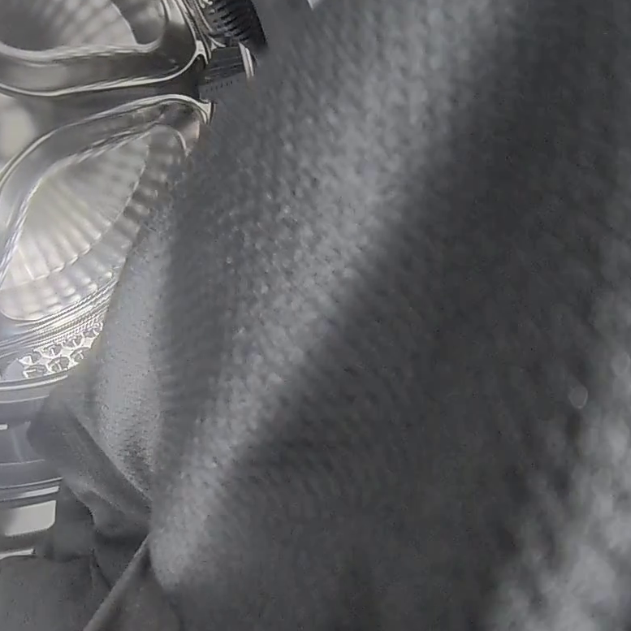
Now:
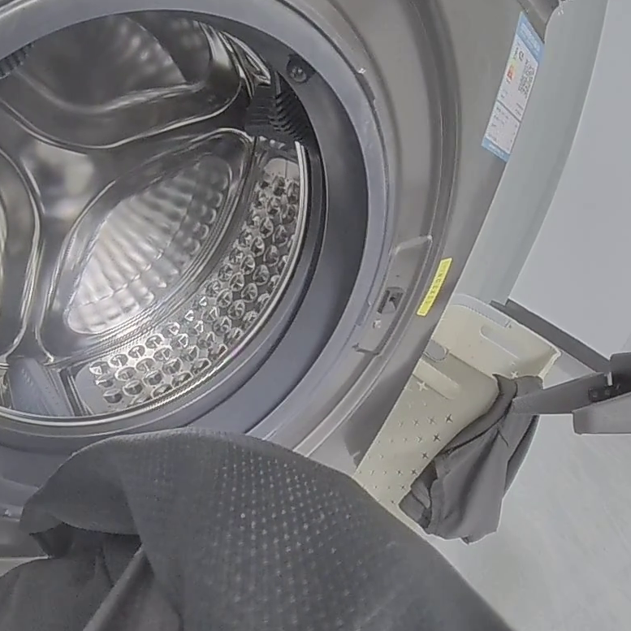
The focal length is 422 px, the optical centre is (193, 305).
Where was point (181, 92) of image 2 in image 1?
[131, 51]
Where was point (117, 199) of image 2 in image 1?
[52, 159]
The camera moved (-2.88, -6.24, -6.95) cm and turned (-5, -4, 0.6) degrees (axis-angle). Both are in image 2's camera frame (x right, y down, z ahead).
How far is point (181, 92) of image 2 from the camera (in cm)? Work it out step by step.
In image 1: (131, 51)
Lens distortion: too large to triangulate
Depth ~ 45.7 cm
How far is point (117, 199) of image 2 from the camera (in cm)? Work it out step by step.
In image 1: (52, 159)
Lens distortion: too large to triangulate
Depth ~ 47.6 cm
